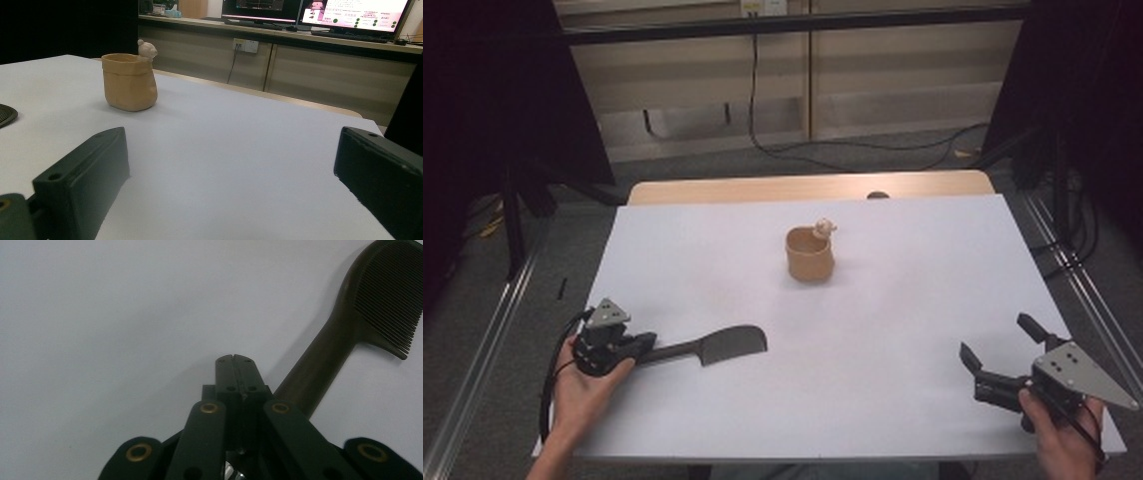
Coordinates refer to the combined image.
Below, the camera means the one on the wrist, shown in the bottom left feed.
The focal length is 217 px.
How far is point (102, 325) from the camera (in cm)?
13.4
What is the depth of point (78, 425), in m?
0.109
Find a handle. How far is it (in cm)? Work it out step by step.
Location: (319, 364)
Edges: (307, 350), (339, 369)
Size in the image = √((339 - 307)² + (369 - 350)²) = 37 px
Real size ≈ 2.0 cm
Distance = focal length · real size / size in the image = 217 · 2.0 / 37 = 11.7 cm
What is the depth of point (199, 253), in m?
0.162
